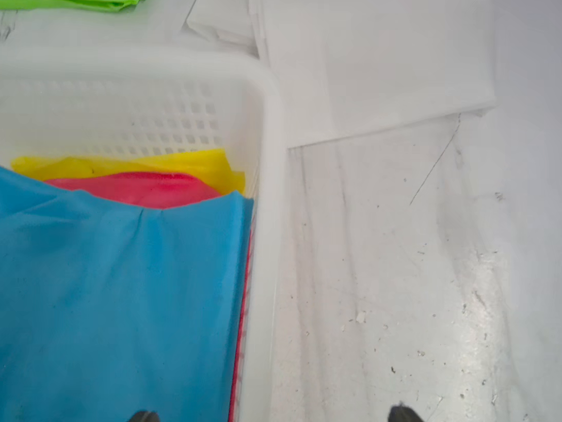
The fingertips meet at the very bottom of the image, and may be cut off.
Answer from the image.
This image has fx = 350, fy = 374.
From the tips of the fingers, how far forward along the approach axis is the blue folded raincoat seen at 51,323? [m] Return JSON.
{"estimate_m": 0.092}
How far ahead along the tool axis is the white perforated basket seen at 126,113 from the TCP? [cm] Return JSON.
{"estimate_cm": 19.2}
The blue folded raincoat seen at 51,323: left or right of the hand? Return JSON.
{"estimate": "left"}
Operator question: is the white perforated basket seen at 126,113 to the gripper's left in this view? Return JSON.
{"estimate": true}
